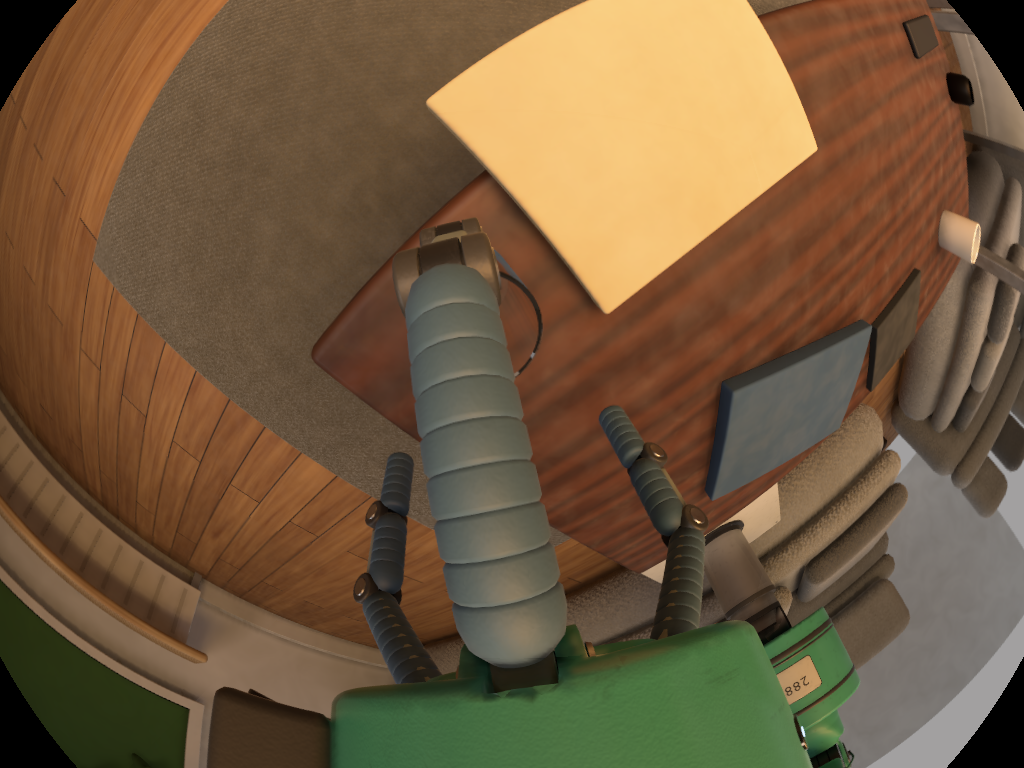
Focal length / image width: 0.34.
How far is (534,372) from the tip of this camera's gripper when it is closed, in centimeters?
14.2

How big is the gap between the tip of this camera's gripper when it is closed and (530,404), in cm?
16.1

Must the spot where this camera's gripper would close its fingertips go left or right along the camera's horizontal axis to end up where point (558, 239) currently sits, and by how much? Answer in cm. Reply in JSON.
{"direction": "right", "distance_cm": 4.3}

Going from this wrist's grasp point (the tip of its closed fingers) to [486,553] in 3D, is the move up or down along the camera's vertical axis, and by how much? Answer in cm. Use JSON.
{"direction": "down", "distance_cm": 1.9}

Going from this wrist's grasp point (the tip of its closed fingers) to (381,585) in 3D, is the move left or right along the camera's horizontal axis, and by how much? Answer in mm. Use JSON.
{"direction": "left", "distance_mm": 45}

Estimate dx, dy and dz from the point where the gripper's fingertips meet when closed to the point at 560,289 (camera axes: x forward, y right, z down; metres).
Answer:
(0.099, 0.049, -0.078)

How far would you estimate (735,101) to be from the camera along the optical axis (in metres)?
0.174

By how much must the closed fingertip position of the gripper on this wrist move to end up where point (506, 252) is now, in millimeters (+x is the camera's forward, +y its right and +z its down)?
(76, 6, -101)

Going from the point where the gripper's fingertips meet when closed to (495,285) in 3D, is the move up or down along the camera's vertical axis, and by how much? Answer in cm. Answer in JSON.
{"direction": "up", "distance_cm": 1.8}

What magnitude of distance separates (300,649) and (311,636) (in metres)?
0.138

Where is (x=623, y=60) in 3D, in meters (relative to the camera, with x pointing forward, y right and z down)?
(0.159, 0.077, -0.223)

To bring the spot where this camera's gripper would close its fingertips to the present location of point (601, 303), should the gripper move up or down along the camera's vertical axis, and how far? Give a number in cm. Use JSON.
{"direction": "up", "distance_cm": 6.5}

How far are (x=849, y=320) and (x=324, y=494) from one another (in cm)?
134.0

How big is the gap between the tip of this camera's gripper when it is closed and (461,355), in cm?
12.9

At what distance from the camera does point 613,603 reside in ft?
4.322

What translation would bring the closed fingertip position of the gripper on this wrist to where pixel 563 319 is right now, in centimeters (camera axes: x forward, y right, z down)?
(11.4, 5.3, -5.6)

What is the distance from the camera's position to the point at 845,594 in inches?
45.08

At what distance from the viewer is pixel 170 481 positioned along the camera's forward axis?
2.811 feet

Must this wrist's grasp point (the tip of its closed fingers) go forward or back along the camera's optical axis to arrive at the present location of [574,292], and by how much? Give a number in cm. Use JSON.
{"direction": "forward", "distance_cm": 10.2}

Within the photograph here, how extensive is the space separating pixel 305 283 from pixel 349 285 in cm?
9.9
